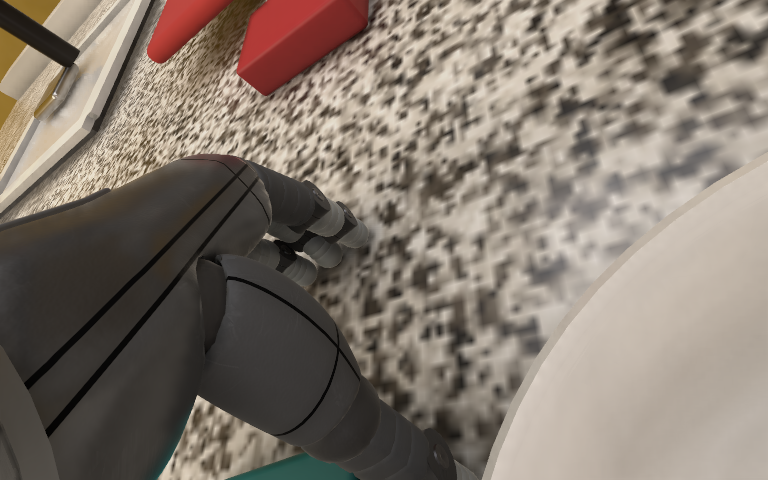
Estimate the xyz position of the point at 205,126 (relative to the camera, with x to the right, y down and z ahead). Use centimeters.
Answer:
(-13.9, -8.8, 35.5)

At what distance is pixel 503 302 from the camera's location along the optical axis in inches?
5.47

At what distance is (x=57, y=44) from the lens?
758mm

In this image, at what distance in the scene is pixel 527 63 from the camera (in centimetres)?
17.4

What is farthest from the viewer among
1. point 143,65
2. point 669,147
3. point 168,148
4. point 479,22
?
point 143,65

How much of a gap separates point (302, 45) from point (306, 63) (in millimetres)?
13

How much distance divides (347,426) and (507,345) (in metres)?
0.062

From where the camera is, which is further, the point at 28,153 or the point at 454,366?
the point at 28,153

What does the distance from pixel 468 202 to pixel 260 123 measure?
18.4 cm

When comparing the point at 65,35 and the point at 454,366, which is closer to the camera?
the point at 454,366

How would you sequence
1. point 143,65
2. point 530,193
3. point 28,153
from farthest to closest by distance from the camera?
point 28,153 > point 143,65 > point 530,193

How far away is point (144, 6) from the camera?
0.661 meters

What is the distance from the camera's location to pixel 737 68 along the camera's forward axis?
0.125 metres

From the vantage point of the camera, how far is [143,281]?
0.062 m

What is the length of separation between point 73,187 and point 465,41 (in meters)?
0.522

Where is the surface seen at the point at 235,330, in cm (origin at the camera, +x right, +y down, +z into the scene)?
(-2.4, 1.4, 7.3)

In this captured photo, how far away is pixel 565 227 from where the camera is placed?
13.7 centimetres

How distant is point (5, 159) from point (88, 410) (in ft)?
4.331

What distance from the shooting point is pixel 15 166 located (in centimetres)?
80.4

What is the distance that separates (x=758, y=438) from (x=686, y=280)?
0.036 metres

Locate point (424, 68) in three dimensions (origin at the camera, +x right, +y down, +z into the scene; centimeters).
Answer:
(1.9, -8.0, 21.3)

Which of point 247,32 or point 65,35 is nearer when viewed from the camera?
point 247,32

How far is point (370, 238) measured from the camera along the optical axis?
0.614 ft
